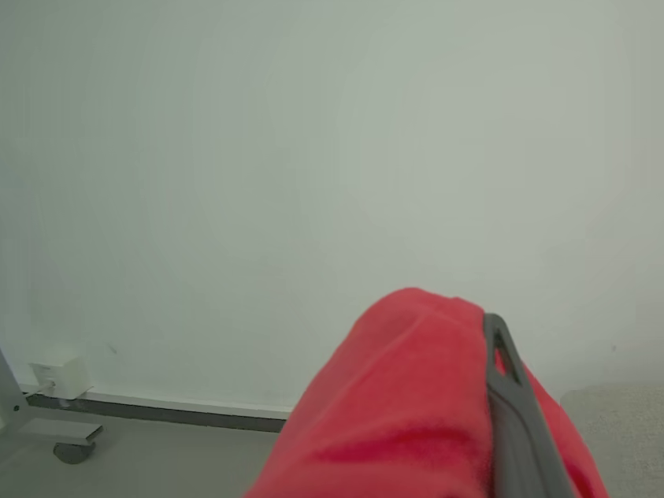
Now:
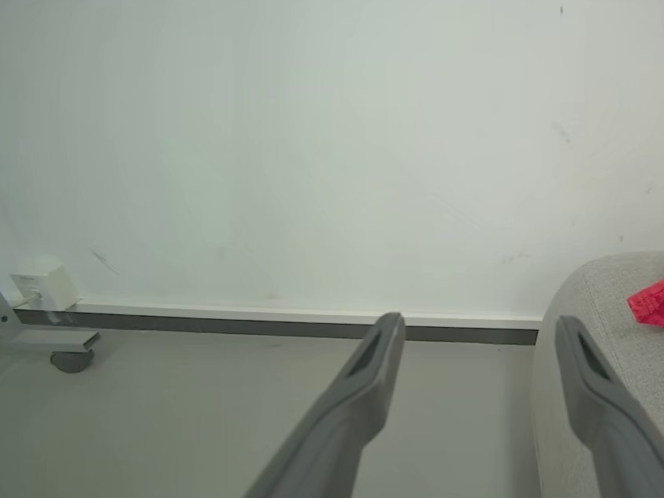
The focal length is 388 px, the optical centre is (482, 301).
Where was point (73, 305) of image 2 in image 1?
[84, 393]
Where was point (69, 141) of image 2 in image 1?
[99, 248]
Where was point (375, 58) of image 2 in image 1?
[379, 191]
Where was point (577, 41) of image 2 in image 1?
[562, 178]
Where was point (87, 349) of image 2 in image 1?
[90, 442]
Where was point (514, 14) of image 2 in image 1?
[504, 157]
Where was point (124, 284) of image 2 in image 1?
[134, 376]
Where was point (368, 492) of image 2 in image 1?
out of view
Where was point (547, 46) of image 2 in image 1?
[535, 182]
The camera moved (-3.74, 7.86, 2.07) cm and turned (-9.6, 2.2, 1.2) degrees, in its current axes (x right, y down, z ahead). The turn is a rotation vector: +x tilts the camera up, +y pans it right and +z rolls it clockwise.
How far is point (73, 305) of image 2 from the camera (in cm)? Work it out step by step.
Same point in image 1: (84, 393)
Lens distortion: too large to triangulate
Depth by eye ≈ 79.3 cm
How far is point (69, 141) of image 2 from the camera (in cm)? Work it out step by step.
Same point in image 1: (99, 248)
Lens distortion: too large to triangulate
Depth by eye ≈ 62.7 cm
